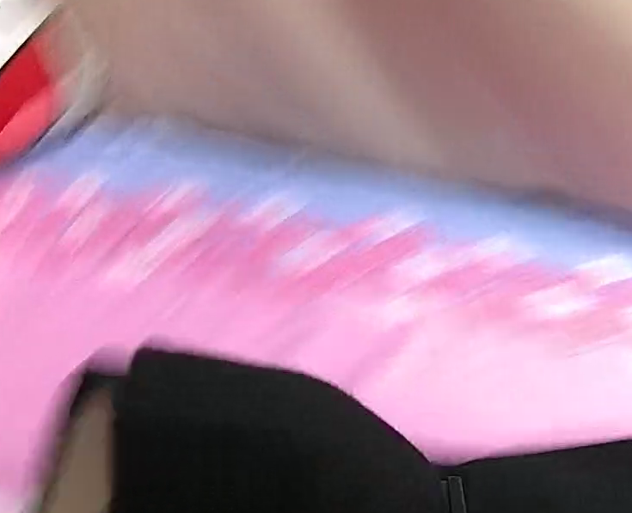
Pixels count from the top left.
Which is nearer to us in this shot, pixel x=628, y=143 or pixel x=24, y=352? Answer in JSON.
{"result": "pixel x=24, y=352"}
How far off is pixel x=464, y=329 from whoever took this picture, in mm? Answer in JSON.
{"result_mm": 356}
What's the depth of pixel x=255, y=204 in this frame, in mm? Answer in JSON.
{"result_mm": 492}
